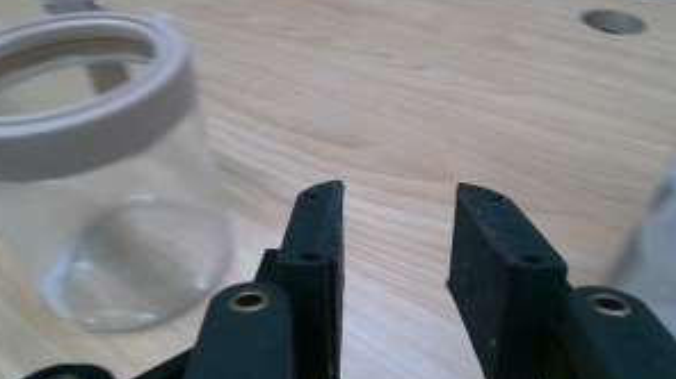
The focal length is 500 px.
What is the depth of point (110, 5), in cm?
42.8
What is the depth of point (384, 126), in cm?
28.8
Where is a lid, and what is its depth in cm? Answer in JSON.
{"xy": [51, 144], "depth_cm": 12.9}
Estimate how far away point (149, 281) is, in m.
0.178
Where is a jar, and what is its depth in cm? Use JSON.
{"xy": [138, 250], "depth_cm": 16.6}
